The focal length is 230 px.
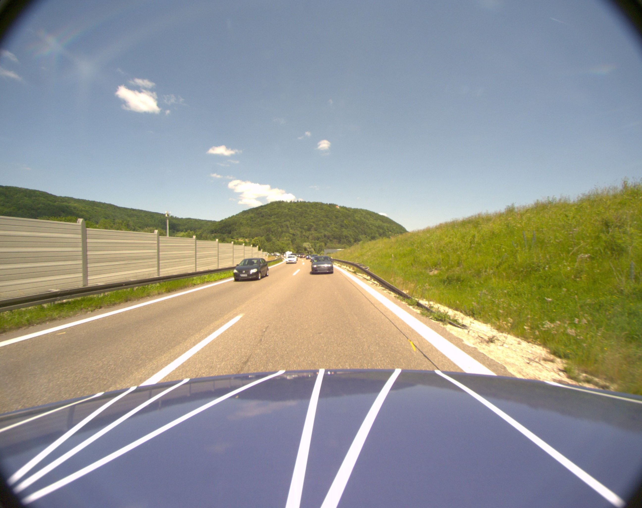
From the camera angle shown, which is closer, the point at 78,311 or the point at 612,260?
the point at 612,260

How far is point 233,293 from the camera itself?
34.5 ft

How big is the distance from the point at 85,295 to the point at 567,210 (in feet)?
66.6

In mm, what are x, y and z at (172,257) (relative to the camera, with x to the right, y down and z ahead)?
(-9463, 87, 14215)

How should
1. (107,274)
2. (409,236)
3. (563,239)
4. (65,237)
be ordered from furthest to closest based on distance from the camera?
(409,236)
(107,274)
(65,237)
(563,239)

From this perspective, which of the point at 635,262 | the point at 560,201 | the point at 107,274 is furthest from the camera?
the point at 560,201

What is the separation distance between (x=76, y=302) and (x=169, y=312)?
2.78 metres

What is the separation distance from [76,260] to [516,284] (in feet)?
51.3

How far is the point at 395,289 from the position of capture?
31.0 feet

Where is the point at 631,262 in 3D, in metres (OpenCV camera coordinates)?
(7.45, 0.15, 5.43)

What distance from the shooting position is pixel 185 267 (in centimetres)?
1568

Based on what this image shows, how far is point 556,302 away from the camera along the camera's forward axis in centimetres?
535

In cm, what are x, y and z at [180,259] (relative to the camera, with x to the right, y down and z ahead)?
(-949, 19, 1511)

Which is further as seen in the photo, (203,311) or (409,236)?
(409,236)

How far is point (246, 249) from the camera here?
29.5 m

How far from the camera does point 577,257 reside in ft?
21.5

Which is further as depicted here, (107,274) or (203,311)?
(107,274)

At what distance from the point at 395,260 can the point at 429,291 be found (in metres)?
11.9

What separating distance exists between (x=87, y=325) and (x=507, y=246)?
14991mm

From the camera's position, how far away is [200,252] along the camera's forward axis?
17749 millimetres

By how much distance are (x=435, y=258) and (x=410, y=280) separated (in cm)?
365

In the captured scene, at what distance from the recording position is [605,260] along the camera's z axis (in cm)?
573

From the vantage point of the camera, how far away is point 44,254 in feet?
25.3
